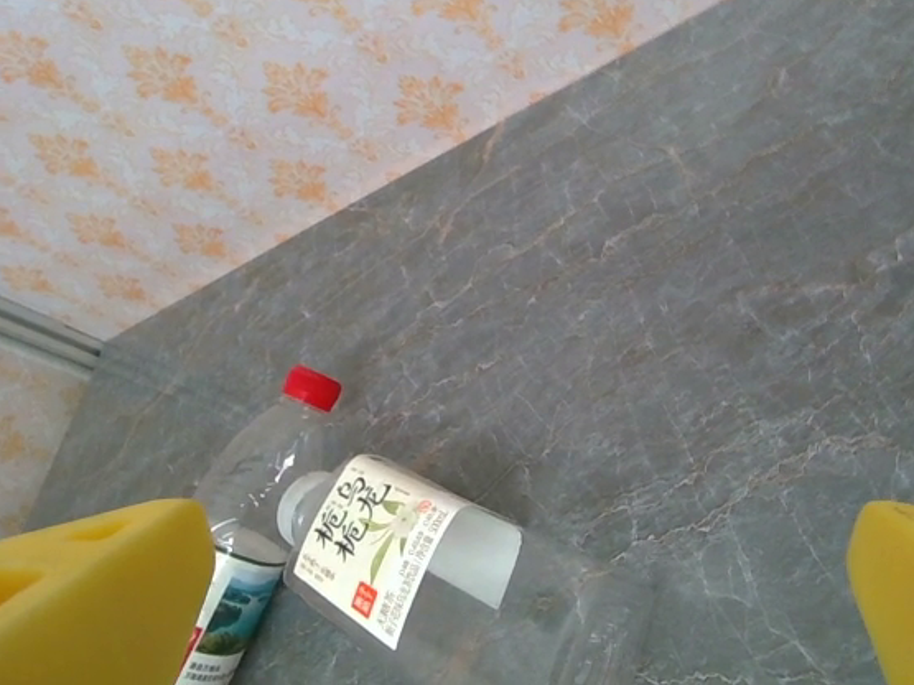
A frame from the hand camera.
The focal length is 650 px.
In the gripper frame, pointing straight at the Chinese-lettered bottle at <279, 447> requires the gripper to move down.
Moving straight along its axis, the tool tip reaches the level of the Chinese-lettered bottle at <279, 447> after 21.2 centimeters.
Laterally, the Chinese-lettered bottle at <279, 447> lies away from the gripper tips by 13.8 centimeters left.
